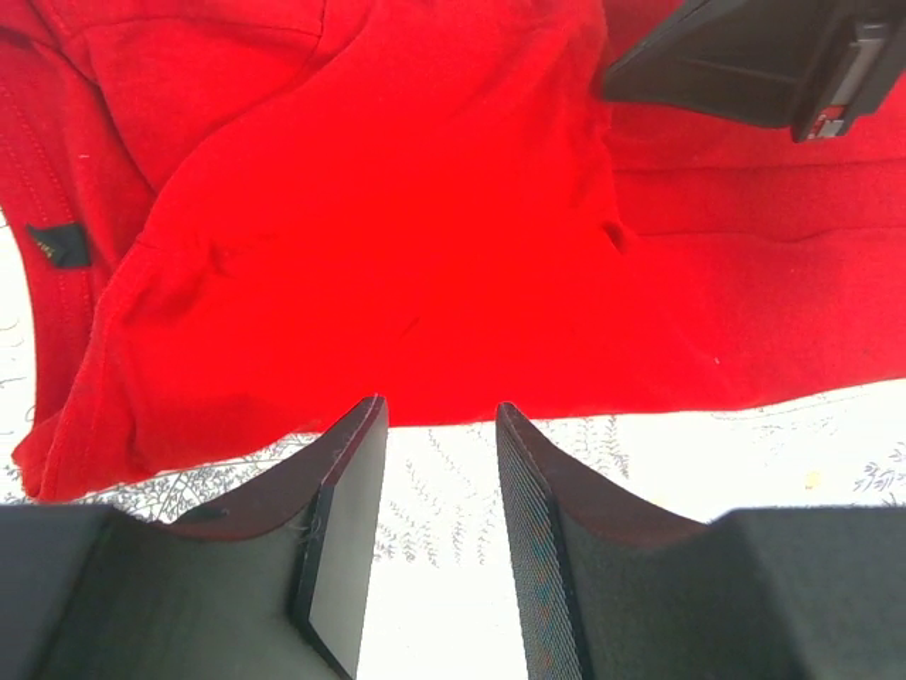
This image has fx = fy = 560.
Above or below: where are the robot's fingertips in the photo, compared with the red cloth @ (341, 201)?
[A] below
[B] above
A
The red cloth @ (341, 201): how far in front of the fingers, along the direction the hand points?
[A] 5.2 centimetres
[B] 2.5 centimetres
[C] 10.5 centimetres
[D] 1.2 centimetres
C
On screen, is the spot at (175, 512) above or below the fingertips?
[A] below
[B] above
A
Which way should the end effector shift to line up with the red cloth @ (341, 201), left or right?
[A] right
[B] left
B
